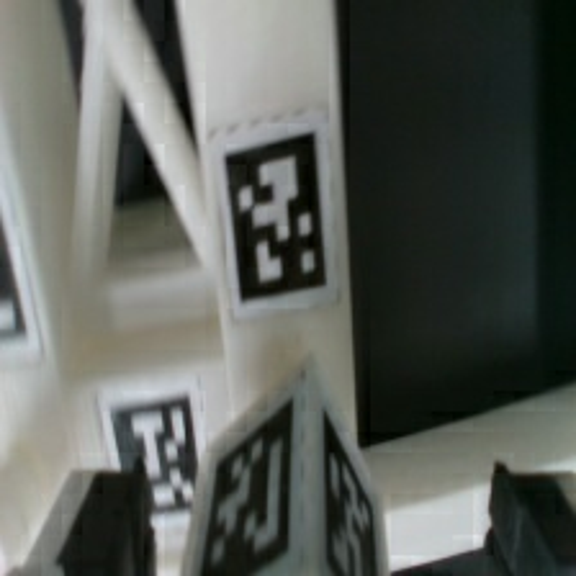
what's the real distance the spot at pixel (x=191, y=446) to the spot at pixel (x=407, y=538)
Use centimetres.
approx 13.4 centimeters
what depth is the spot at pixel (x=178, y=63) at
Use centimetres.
Approximately 17.8 centimeters.
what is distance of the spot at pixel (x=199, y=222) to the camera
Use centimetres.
That's 9.9 centimeters.
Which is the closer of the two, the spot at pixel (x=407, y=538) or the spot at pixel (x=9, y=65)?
The closer one is the spot at pixel (x=9, y=65).
